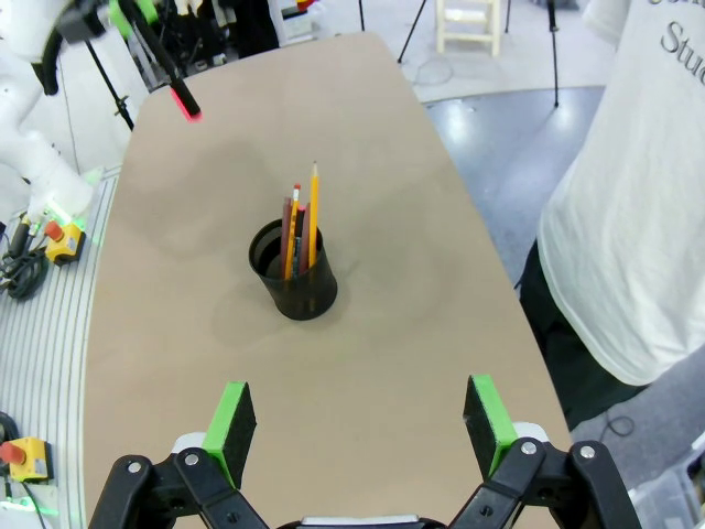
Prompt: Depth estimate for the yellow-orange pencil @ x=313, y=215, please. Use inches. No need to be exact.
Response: 17 inches

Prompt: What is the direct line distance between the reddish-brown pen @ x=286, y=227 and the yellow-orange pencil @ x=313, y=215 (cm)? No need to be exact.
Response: 3 centimetres

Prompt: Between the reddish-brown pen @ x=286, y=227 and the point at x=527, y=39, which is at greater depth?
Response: the point at x=527, y=39

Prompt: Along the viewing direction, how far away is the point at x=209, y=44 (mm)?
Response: 2515 millimetres

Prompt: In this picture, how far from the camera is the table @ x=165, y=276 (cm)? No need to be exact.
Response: 55 centimetres

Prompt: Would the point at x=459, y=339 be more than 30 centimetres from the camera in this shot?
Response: yes

